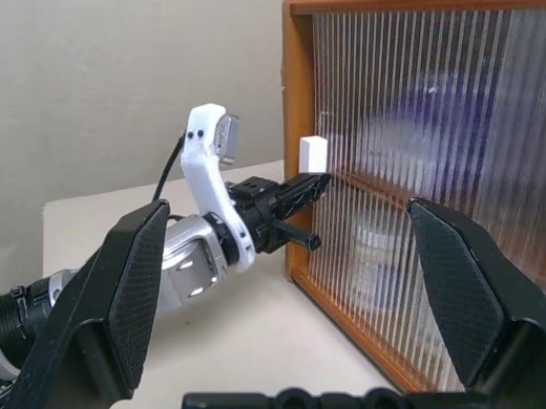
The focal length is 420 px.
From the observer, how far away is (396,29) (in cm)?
25.8

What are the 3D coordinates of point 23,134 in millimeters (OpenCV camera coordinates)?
(-471, -132, 754)

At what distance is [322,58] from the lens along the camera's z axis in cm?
33.4

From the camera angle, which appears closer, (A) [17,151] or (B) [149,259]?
(B) [149,259]

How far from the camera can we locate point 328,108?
13.49 inches

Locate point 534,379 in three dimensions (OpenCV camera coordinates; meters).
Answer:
(0.043, 0.028, 0.070)

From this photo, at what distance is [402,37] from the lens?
25.5 cm

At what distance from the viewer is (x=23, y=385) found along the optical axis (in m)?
0.060

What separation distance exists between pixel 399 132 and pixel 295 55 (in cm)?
11.8

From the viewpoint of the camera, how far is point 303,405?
6.3cm

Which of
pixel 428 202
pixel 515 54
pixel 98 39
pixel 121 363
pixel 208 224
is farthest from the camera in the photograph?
pixel 98 39

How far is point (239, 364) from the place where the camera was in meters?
0.349

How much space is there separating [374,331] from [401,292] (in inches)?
2.32

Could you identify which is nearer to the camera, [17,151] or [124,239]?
[124,239]

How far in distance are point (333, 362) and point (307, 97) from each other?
8.89 inches

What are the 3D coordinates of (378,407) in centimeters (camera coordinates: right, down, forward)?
(1.6, 3.1, 6.4)

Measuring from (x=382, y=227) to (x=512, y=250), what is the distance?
10.0 cm

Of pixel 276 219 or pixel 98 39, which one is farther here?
pixel 98 39

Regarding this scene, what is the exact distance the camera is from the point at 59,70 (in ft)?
2.419

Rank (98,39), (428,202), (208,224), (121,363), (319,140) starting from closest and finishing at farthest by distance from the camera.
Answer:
1. (121,363)
2. (428,202)
3. (208,224)
4. (319,140)
5. (98,39)

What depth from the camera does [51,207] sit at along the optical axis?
0.602m

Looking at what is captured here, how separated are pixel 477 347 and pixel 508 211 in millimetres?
169

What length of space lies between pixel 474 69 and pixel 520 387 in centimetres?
19.1
